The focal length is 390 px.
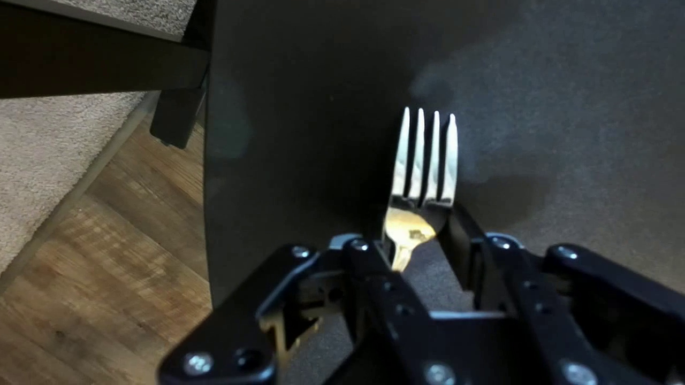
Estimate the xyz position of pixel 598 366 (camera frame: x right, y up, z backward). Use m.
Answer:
(0.045, -0.031, -0.071)

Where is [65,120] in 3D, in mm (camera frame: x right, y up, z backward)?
(-635, 167, -891)

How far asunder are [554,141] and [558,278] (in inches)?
2.86

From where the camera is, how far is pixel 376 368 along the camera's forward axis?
0.081 metres

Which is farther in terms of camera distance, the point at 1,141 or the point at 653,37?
the point at 1,141

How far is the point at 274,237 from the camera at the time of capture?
17.4 cm

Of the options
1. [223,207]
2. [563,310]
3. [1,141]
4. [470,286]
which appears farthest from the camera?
[1,141]

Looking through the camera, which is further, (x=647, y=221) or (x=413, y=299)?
(x=647, y=221)

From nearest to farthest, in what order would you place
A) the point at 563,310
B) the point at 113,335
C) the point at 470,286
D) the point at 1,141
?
the point at 563,310 → the point at 470,286 → the point at 1,141 → the point at 113,335

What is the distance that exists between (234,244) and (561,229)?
146 mm

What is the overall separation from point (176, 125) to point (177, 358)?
2.910 feet

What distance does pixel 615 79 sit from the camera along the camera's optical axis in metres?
0.159

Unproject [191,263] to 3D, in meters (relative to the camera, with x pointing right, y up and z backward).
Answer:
(-0.403, -0.185, -1.031)

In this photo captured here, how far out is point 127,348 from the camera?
3.576ft

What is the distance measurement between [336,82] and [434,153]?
48 millimetres

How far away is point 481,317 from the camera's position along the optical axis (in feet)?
0.315

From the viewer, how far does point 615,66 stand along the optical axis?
15.7 centimetres

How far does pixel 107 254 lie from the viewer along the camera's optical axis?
1.017 m

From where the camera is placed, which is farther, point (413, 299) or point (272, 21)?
point (272, 21)

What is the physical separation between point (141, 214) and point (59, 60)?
0.669 meters

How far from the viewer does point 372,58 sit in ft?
0.506

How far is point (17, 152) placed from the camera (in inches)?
35.74

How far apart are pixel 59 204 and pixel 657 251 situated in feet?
3.813
